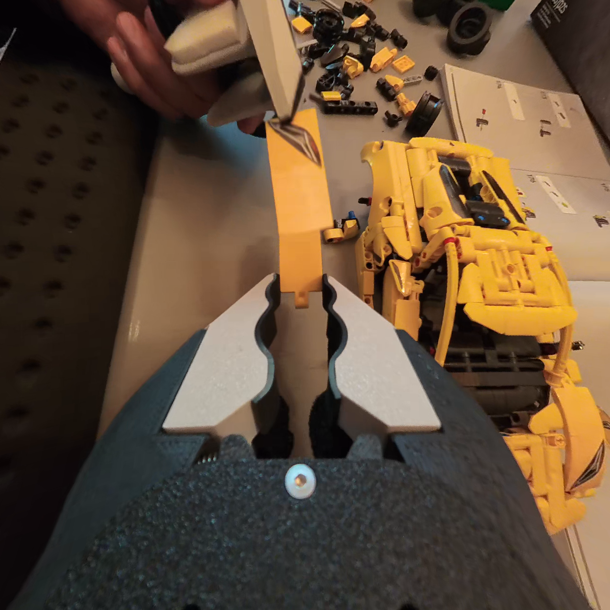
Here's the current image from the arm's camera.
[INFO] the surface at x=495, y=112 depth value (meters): 0.28
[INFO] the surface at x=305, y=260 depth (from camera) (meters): 0.14
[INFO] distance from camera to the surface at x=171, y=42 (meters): 0.12
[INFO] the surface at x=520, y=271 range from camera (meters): 0.14
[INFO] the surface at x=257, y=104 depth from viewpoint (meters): 0.14
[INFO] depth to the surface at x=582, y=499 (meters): 0.17
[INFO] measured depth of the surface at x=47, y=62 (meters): 0.18
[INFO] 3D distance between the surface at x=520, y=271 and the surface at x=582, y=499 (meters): 0.17
